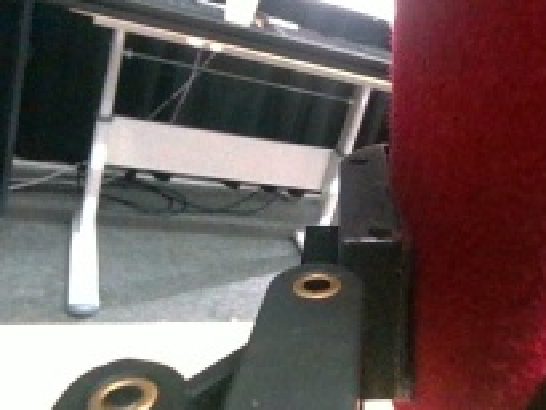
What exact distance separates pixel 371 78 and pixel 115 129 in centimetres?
79.1

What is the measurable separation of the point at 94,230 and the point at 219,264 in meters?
0.371

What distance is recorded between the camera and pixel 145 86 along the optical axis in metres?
1.857

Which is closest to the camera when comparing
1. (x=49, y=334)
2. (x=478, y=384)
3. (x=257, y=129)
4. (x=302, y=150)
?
(x=478, y=384)

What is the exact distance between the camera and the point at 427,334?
7.8 centimetres

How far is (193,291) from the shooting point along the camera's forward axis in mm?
1655

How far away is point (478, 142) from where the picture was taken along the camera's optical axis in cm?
6.0

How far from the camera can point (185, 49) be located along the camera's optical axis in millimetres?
1822

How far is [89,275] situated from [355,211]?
1.539 m

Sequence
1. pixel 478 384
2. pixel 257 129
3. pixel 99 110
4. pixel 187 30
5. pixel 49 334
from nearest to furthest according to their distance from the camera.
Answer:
pixel 478 384 < pixel 49 334 < pixel 187 30 < pixel 99 110 < pixel 257 129

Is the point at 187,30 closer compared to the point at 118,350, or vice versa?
the point at 118,350

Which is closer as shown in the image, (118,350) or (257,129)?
(118,350)

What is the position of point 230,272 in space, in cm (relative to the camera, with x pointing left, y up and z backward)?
(12.1, -20.3, -179.0)

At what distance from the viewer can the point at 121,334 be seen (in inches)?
20.07

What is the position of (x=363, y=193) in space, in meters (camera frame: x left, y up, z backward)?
(-0.015, 0.002, -0.093)

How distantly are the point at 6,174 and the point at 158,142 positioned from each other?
0.388 meters

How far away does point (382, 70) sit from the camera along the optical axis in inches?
46.42

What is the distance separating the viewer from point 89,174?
1658 millimetres

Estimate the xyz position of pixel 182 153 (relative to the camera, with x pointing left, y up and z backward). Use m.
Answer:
(0.258, 0.154, -1.742)

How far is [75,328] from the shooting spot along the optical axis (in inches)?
19.85

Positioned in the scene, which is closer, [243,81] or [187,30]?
[187,30]

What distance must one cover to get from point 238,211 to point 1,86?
94.6cm

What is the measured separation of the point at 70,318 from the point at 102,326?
1.001m
